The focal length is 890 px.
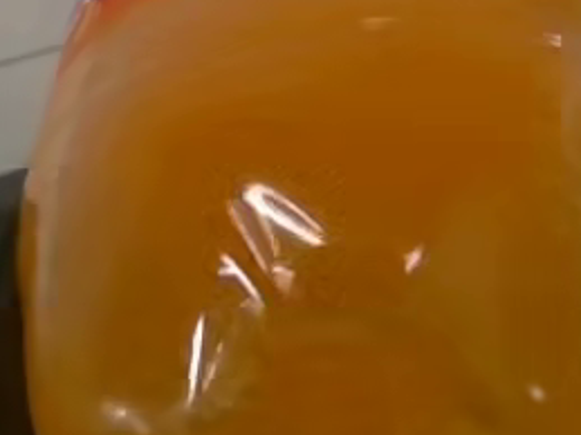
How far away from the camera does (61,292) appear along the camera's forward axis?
0.218ft

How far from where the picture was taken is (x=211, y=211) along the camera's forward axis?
0.062 meters

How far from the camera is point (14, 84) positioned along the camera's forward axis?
0.394ft

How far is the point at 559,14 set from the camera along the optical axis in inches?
2.63

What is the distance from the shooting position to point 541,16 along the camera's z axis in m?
0.066

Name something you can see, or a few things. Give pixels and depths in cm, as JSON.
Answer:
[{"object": "bottle", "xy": [389, 261], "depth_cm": 6.2}]

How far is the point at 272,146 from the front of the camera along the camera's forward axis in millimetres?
62

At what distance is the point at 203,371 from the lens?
0.064m

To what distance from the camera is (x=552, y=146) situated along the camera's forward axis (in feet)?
0.205
